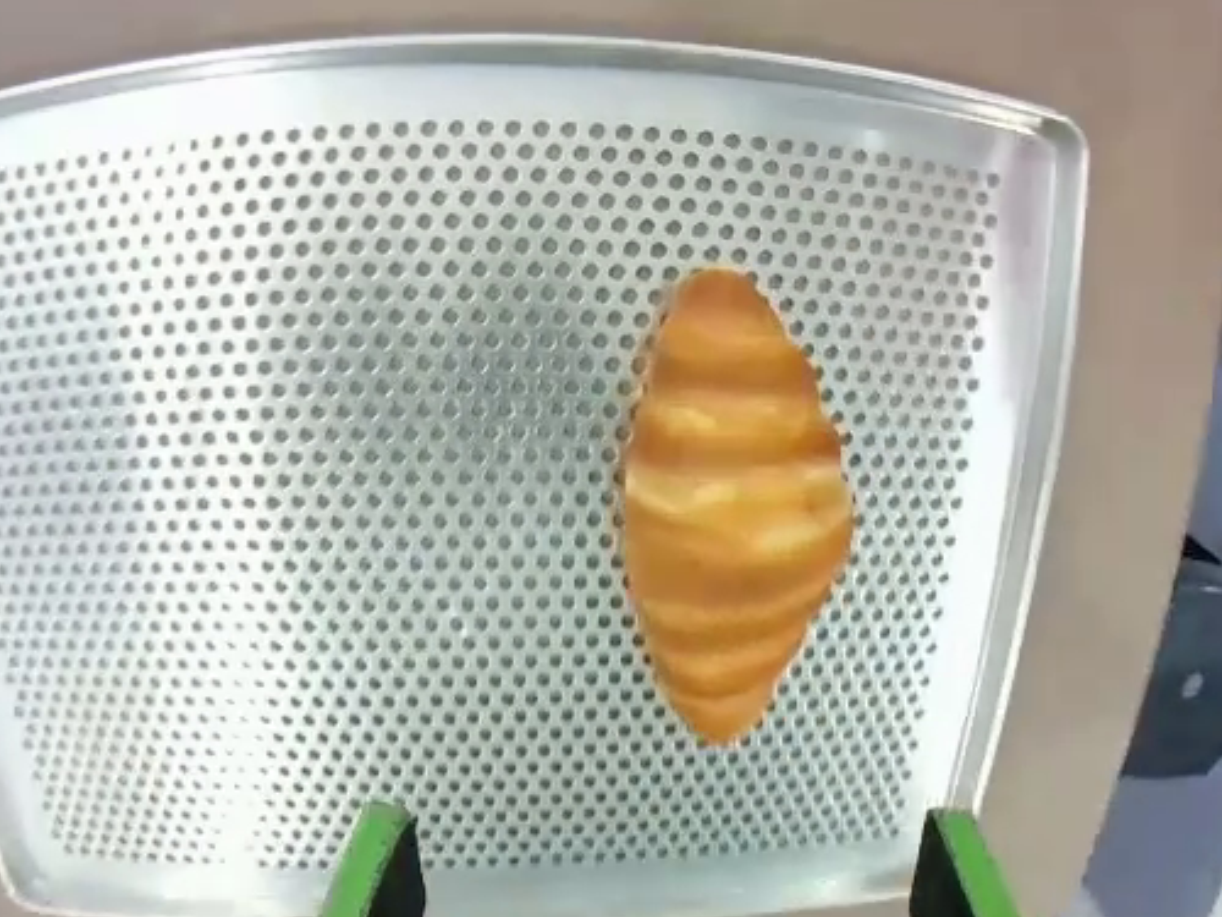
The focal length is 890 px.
If the perforated silver tray at <270, 333> were shoved to the left across the picture, would it head toward the middle or the edge?
[A] the middle [B] the edge
[B]
To retreat from the perforated silver tray at <270, 333>, should a gripper at the image's centre head right or left in the picture?
[A] left [B] right
[B]
